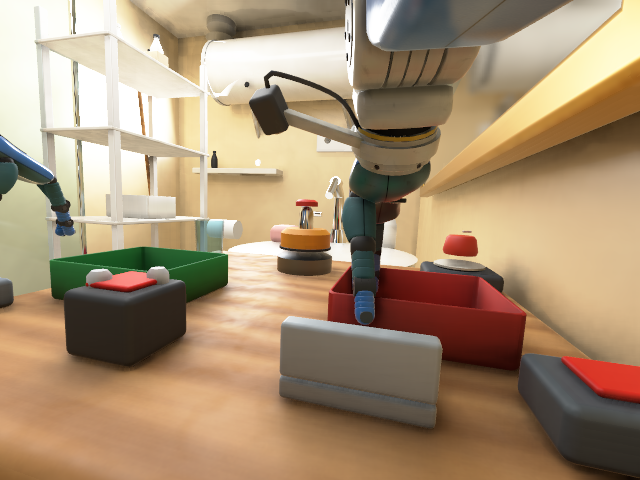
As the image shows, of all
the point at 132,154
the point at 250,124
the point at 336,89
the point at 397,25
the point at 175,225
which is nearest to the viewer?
the point at 397,25

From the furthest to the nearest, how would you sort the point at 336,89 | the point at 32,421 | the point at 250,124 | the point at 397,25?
the point at 250,124, the point at 336,89, the point at 32,421, the point at 397,25

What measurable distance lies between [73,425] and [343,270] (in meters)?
0.435

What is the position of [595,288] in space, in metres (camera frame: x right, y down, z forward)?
(0.255, 0.045, 0.272)

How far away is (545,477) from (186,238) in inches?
127.42

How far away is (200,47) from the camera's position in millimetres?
2767

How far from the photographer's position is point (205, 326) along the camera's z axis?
27.6cm

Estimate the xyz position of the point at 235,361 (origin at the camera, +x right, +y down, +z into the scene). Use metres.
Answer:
(-0.062, 0.090, 0.217)

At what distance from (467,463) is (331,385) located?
0.240 feet

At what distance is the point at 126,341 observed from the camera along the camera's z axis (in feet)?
0.649

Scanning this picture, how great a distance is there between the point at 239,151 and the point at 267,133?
2.780 meters

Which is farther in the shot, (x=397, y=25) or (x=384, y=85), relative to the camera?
(x=384, y=85)

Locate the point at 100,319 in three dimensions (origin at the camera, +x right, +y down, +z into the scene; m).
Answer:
(-0.150, 0.054, 0.200)

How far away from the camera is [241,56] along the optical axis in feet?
7.338

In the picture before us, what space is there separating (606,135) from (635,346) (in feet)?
0.610

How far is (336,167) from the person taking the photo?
2557 millimetres

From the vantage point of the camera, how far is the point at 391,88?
0.607 feet

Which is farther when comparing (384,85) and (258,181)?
(258,181)

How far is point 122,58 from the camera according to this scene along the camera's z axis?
1489mm

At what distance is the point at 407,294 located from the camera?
35.5 cm

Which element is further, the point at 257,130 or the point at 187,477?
the point at 257,130

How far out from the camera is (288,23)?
2.512 meters

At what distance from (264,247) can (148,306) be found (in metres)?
0.626
